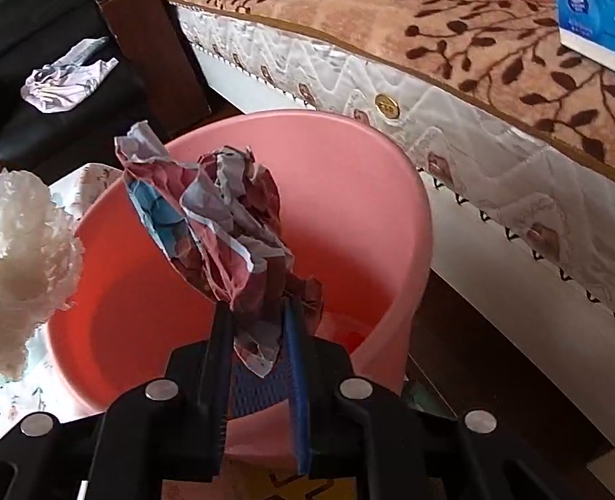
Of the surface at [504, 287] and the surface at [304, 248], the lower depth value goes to the surface at [304, 248].
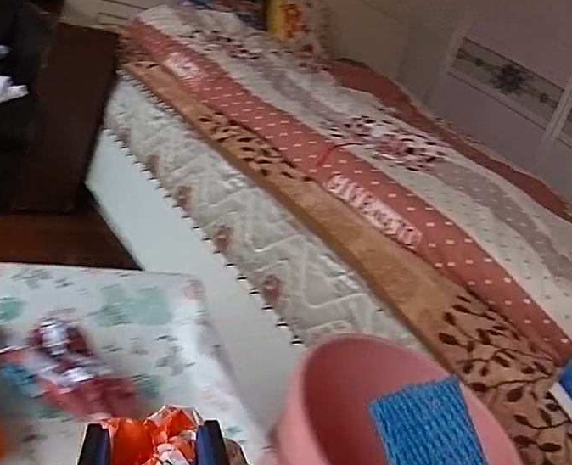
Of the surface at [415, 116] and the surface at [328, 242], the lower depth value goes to the surface at [328, 242].
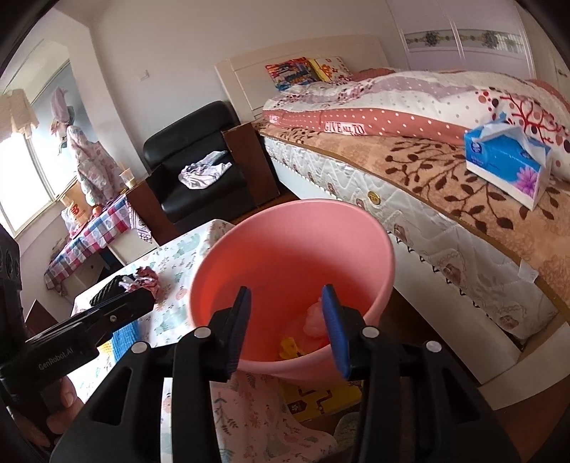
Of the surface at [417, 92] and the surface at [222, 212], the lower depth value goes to the surface at [417, 92].
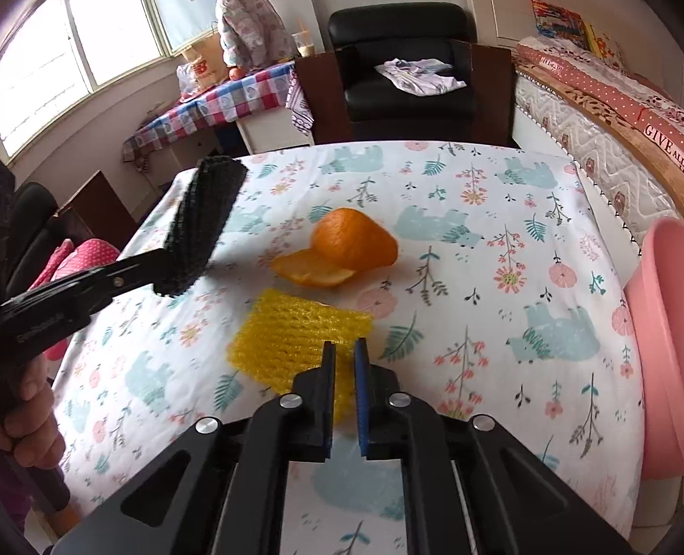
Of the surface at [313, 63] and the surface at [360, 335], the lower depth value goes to the surface at [360, 335].
